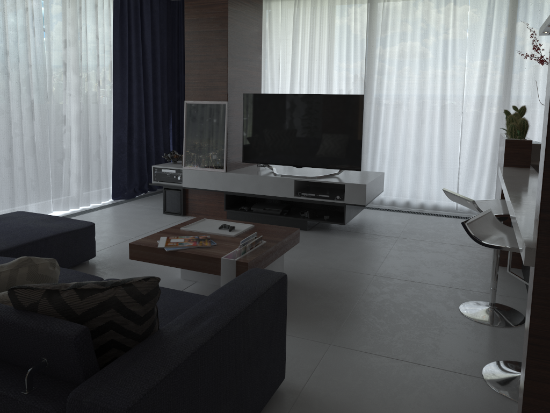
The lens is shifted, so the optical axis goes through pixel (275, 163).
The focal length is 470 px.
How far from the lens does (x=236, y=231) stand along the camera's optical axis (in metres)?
3.14

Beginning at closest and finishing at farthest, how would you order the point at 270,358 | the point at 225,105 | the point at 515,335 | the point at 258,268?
the point at 270,358 < the point at 258,268 < the point at 515,335 < the point at 225,105

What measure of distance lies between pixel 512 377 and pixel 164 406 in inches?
63.5

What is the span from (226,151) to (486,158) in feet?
9.31

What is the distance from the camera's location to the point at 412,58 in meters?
5.36

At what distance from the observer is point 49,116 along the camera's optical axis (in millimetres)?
4771

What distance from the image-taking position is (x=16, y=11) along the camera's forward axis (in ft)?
14.3

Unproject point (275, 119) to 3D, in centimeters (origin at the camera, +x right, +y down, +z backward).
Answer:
(1, -44, -467)

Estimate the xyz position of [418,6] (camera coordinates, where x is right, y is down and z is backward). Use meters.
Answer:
(1.61, -1.76, -5.32)

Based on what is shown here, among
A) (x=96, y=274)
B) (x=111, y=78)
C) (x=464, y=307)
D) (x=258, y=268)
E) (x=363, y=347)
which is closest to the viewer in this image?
(x=258, y=268)

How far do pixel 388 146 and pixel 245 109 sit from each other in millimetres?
1872

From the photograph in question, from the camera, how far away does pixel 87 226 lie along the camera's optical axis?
343 cm

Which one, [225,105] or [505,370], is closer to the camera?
[505,370]

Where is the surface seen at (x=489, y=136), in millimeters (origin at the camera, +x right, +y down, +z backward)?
(2329, -301, -5150)

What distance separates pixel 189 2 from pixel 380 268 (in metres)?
3.14

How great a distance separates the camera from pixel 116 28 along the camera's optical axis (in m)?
5.53

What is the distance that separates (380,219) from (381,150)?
0.97 meters

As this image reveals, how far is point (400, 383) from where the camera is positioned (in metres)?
2.05

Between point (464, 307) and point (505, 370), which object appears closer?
point (505, 370)

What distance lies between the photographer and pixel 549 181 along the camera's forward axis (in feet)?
4.70

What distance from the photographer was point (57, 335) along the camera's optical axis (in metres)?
1.20

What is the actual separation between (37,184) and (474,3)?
192 inches

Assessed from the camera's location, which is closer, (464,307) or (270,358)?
(270,358)
